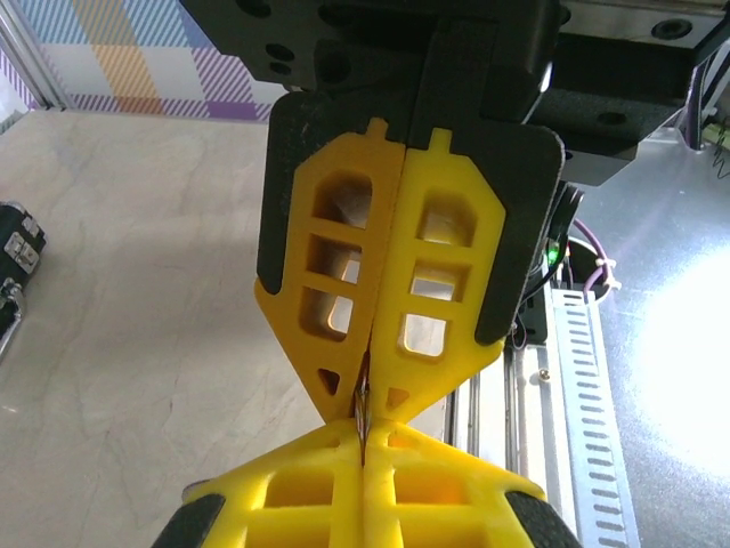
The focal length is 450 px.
proximity winner the point at column 402, row 263 vs the point at column 124, row 340 = the point at column 402, row 263
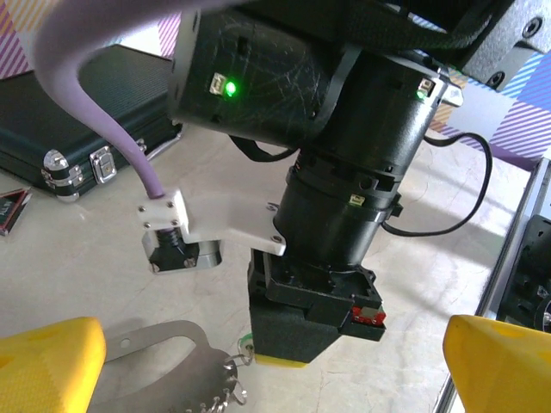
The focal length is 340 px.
proximity winner the point at column 112, row 388 vs the point at column 166, row 327 = the point at column 112, row 388
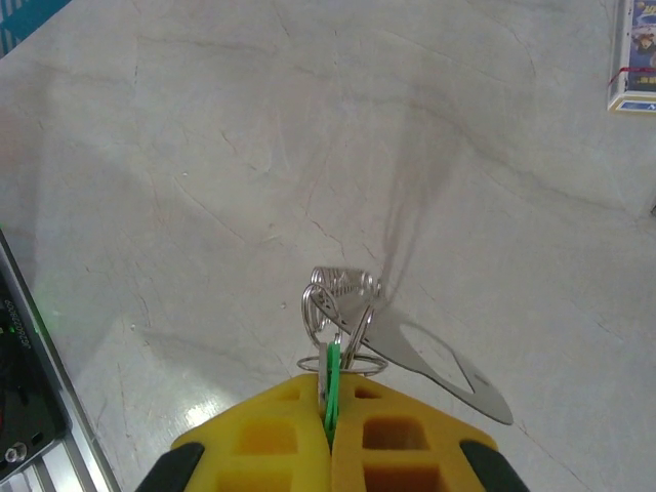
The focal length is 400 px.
proximity winner the point at column 599, row 175 vs the point at column 149, row 228 = the point at column 599, row 175
